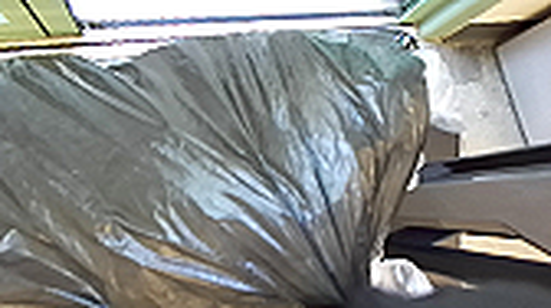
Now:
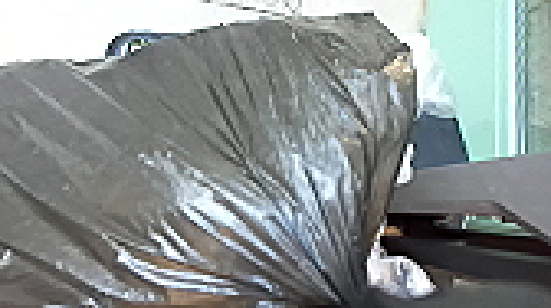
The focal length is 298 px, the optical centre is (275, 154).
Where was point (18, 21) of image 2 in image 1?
out of view
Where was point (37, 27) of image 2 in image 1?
out of view
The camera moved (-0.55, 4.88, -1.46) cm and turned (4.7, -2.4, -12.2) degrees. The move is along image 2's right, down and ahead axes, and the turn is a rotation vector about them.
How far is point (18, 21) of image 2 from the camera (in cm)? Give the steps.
Same point in image 1: out of view, so can't triangulate
Depth by eye ≈ 64.9 cm
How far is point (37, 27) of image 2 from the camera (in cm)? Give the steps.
Same point in image 1: out of view, so can't triangulate
Depth by eye ≈ 66.1 cm
